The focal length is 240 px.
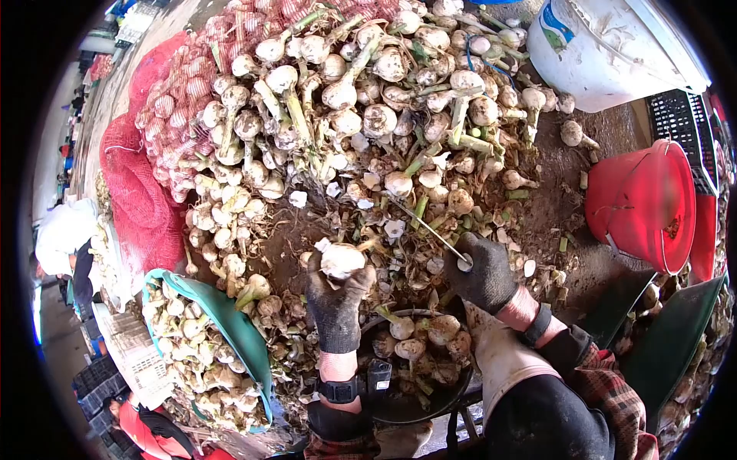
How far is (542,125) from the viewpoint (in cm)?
38.7

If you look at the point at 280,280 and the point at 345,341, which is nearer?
the point at 345,341

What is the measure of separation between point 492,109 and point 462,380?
0.519 m

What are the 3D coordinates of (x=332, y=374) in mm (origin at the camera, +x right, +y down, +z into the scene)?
(-64, 168, 248)

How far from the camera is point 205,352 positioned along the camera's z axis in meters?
0.382

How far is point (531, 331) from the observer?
239mm

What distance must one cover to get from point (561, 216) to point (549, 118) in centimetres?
22.3

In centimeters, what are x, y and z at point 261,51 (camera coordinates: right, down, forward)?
(-18.4, -27.8, 23.1)

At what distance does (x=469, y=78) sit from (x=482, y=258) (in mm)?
260

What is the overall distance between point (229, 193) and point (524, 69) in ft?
2.275

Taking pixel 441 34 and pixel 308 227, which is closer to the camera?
pixel 441 34

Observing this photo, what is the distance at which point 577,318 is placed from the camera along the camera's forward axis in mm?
435

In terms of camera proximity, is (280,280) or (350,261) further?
(280,280)

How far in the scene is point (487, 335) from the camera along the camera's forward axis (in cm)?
33.9

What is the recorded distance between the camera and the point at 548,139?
0.390 m

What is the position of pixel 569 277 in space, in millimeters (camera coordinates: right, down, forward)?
(438, 95, 429)

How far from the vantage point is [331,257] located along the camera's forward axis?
271 mm

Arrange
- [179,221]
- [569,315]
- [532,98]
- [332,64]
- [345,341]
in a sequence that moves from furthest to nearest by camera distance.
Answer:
[179,221] → [569,315] → [532,98] → [332,64] → [345,341]

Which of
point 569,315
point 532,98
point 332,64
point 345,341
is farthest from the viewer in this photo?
point 569,315

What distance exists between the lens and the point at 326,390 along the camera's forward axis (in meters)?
0.247

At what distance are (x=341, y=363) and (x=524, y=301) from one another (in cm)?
24.5

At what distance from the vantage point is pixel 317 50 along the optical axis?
0.803 feet

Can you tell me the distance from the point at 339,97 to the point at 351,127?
2.36 inches
